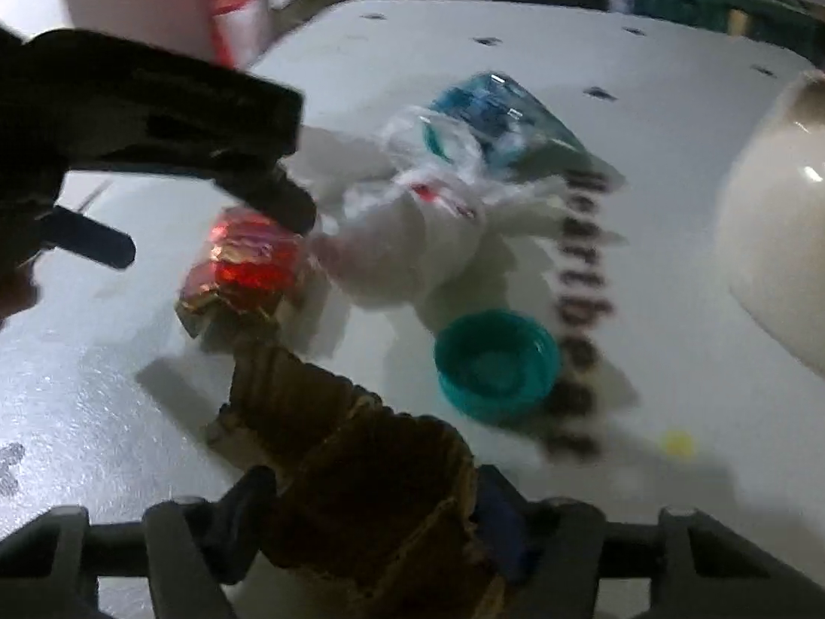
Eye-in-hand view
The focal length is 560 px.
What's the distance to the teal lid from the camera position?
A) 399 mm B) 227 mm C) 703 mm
B
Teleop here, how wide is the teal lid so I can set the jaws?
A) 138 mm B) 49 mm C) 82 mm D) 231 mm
B
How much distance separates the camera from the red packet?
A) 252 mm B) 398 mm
A
